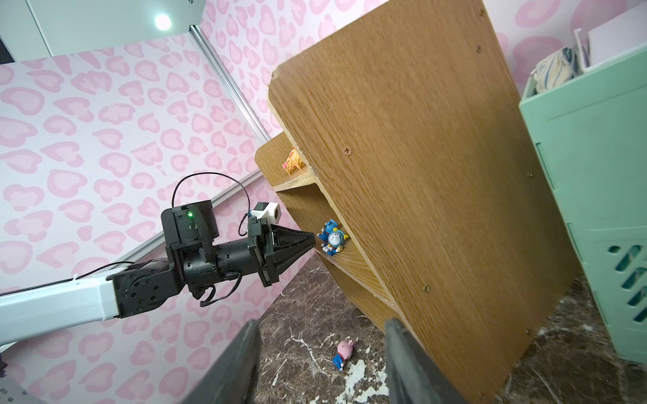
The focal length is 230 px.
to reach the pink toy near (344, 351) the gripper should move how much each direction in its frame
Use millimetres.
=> right: 40, down: 331, forward: 199
